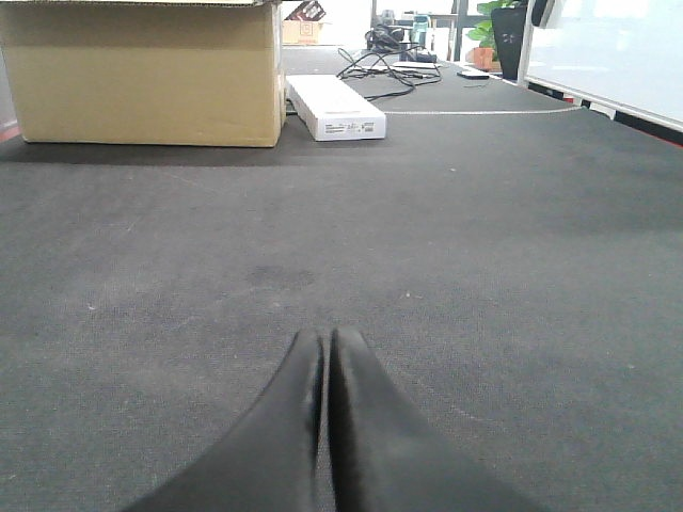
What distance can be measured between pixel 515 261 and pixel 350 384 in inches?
19.89

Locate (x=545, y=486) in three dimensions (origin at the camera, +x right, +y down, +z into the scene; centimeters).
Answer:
(12.0, 14.2, 29.9)

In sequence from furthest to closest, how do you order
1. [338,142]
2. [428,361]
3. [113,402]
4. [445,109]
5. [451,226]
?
1. [445,109]
2. [338,142]
3. [451,226]
4. [428,361]
5. [113,402]

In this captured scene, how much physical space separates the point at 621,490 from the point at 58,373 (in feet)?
1.216

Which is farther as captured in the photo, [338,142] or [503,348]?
[338,142]

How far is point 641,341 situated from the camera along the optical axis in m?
0.428

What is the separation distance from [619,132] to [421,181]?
1.864 ft

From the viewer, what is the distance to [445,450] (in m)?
0.074

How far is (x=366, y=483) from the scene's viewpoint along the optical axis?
66mm

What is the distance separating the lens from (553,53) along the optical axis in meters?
1.571

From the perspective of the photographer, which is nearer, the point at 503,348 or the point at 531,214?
the point at 503,348

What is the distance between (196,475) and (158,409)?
0.314m

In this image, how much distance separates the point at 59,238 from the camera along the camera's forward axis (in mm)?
596

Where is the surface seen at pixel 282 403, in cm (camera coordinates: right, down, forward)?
(-0.8, 2.7, 8.5)

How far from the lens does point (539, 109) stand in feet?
4.410

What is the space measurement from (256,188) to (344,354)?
2.229 feet

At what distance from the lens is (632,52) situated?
120.9cm

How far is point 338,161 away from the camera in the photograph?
0.907 m

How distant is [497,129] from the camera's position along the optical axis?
3.757 feet

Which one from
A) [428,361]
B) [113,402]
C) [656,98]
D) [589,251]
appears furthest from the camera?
[656,98]

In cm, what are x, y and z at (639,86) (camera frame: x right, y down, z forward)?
(68.4, -32.5, 118.5)

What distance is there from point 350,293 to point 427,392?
0.468 feet

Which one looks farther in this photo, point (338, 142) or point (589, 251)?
point (338, 142)
